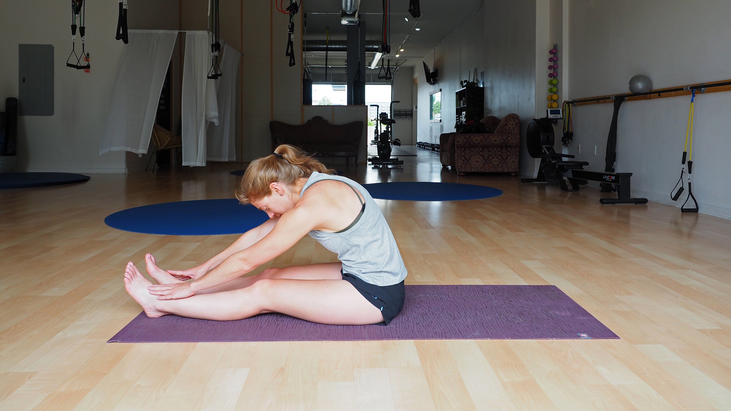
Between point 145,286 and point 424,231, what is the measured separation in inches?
87.8

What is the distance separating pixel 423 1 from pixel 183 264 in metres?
9.81

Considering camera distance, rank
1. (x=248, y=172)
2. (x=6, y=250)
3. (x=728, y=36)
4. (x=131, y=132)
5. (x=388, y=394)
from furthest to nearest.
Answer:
(x=131, y=132) → (x=728, y=36) → (x=6, y=250) → (x=248, y=172) → (x=388, y=394)

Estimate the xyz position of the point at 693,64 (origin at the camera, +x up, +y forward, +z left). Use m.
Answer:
(1.21, 4.65, -2.82)

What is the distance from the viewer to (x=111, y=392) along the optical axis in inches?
55.7

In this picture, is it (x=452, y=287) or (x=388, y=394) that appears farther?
(x=452, y=287)

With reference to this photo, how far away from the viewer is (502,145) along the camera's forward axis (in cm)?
822

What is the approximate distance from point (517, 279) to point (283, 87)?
30.4ft

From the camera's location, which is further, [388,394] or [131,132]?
[131,132]

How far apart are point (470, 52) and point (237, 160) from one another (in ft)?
19.2

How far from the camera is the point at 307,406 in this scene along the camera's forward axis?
135 cm

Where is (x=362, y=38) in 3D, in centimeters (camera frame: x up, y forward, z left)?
(396, 1285, 8)

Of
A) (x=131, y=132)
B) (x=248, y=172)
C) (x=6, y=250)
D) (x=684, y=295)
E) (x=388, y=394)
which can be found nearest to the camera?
(x=388, y=394)

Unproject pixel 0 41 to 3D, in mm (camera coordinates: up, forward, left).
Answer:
(2439, 8062, 5428)

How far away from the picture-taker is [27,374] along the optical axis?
1515 millimetres

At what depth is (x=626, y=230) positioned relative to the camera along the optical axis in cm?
379

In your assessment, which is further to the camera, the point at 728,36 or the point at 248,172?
the point at 728,36

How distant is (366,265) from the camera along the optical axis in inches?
70.4

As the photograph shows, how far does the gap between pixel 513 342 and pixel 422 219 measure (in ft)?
8.24

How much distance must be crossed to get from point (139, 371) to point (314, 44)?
47.7 feet

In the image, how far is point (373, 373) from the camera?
1.54 m

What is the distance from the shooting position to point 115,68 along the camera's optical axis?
825cm

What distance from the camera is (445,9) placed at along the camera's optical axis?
1198 cm
